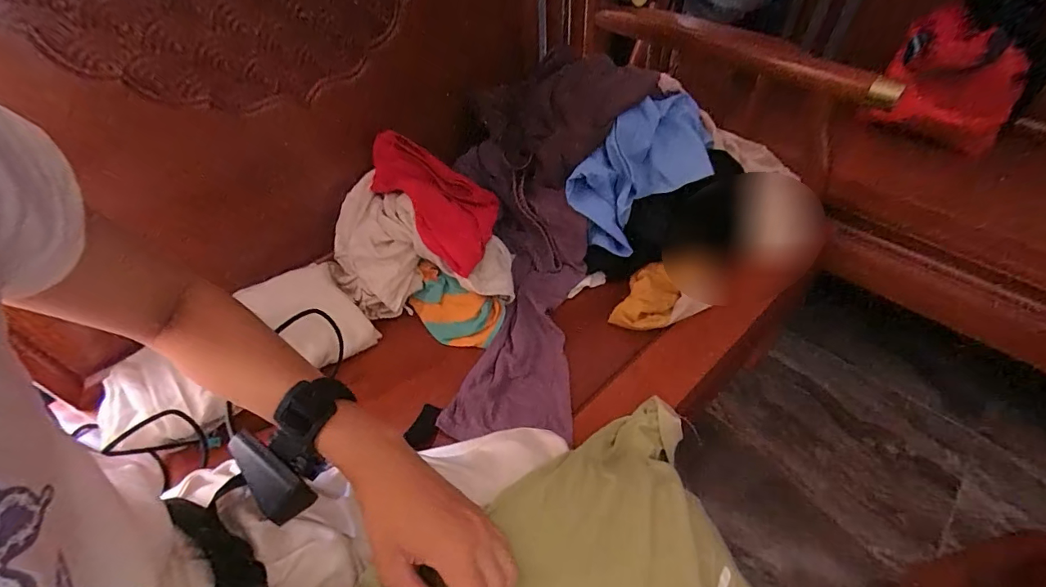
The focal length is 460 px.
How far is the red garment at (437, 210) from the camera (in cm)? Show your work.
Edges: (372, 155), (492, 234)
True size ≈ 20.0 cm
Apparent size = √((492 − 372)² + (234 − 155)²) = 144 px
Depth = focal length × true size ÷ apparent size = 460 × 20.0 ÷ 144 = 63.9 cm
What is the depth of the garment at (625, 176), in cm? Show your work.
Edges: (588, 236), (703, 122)
True size ≈ 23.2 cm
Apparent size = √((703 − 588)² + (236 − 122)²) = 162 px
Depth = focal length × true size ÷ apparent size = 460 × 23.2 ÷ 162 = 65.9 cm
